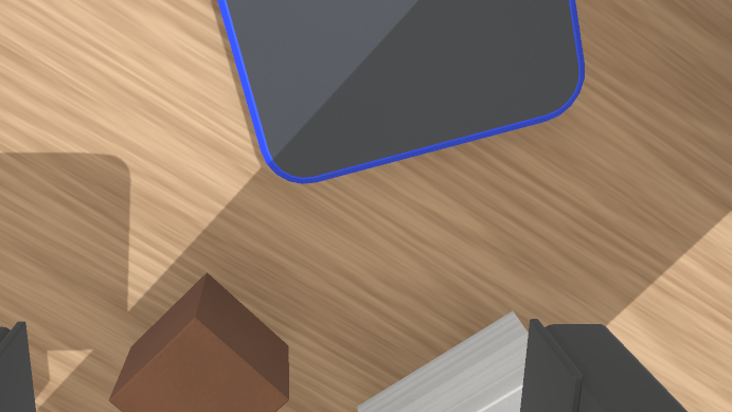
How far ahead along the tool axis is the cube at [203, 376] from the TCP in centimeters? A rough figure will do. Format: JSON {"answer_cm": 7}
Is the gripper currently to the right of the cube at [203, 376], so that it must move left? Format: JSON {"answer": true}
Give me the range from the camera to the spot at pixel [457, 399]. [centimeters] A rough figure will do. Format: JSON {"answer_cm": 19}
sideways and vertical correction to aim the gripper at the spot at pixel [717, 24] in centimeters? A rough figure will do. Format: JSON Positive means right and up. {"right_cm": 10, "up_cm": 4}
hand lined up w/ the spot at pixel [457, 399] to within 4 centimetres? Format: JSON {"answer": false}
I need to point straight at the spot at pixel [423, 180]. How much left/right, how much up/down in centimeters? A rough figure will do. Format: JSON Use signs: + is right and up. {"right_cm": 4, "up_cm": 1}
